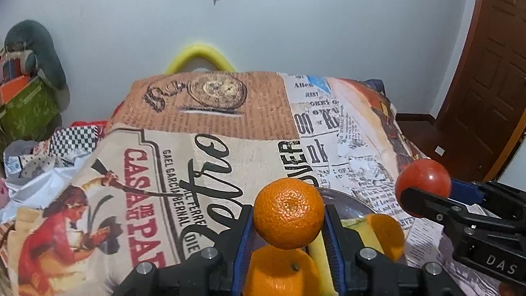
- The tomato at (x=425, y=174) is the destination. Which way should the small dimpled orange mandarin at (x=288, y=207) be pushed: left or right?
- Right.
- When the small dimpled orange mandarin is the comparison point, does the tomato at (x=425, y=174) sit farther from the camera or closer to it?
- Farther.
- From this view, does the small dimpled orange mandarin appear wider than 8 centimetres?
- No.
